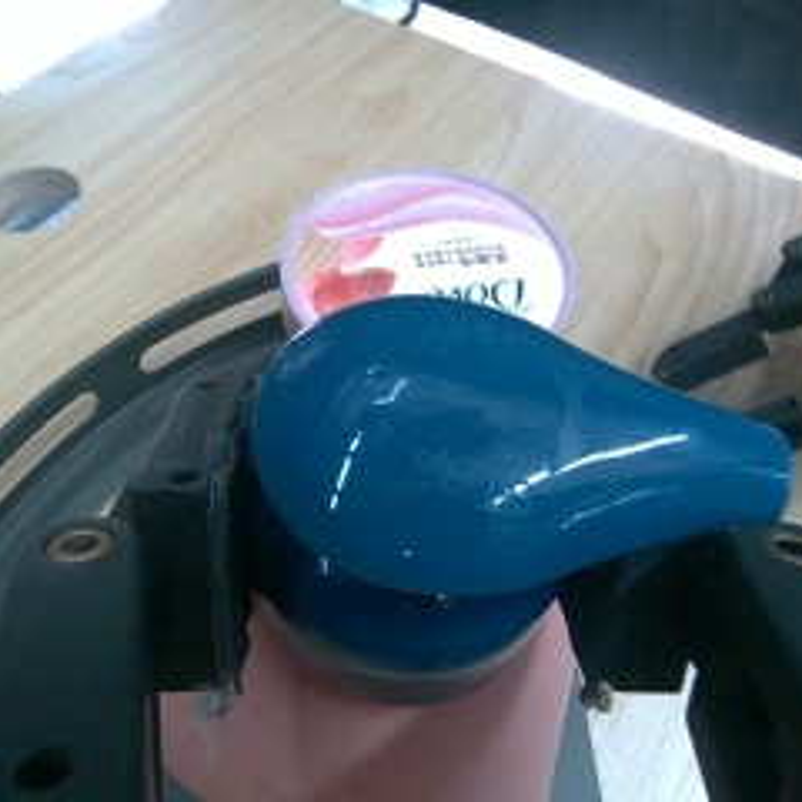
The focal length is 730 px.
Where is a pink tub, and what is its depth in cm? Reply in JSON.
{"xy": [429, 255], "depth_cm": 24.0}
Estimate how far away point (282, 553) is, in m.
0.086
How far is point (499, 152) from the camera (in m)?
0.386
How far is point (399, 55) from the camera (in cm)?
43.8
